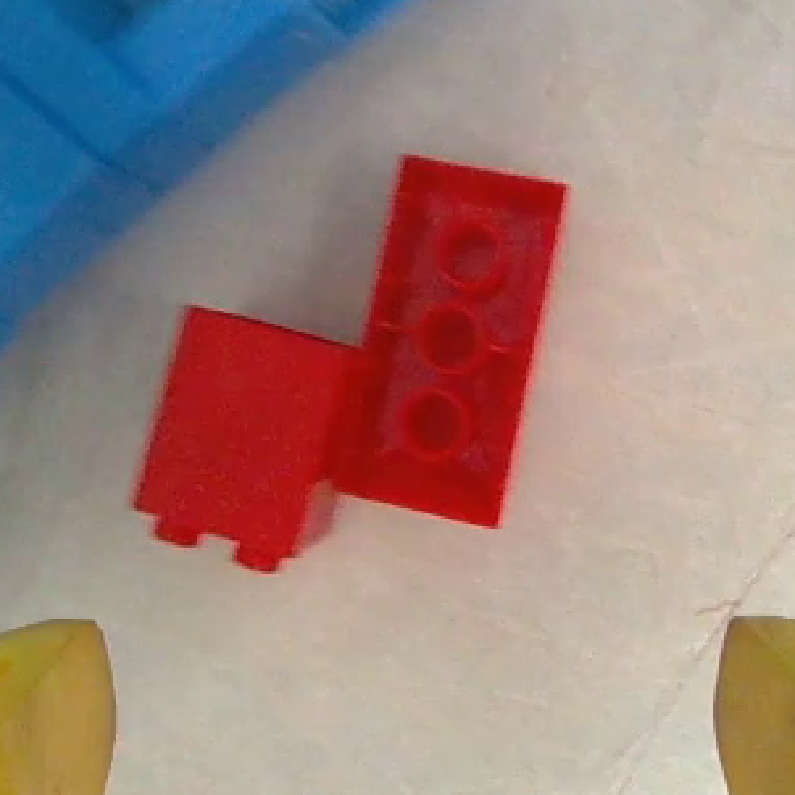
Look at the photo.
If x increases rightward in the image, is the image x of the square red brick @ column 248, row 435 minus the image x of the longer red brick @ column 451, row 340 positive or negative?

Negative

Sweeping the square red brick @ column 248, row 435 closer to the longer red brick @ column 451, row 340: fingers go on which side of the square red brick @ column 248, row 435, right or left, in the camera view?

Left

